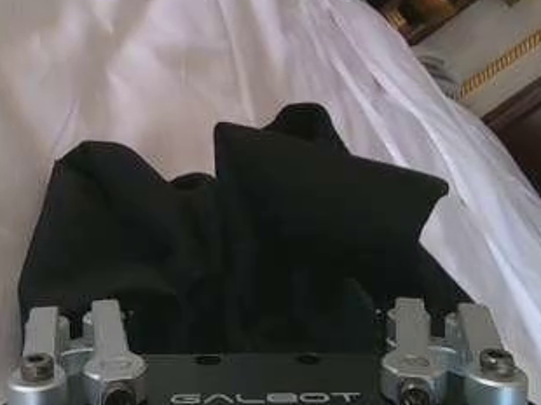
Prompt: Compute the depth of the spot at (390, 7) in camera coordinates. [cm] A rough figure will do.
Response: 273 cm

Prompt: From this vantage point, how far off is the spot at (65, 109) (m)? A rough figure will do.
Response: 0.28 m

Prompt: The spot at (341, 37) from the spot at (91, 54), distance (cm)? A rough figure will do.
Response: 103 cm

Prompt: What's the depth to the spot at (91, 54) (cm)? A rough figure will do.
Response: 33 cm

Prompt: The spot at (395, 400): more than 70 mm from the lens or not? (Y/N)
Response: Y

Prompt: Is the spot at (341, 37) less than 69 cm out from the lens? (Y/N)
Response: N

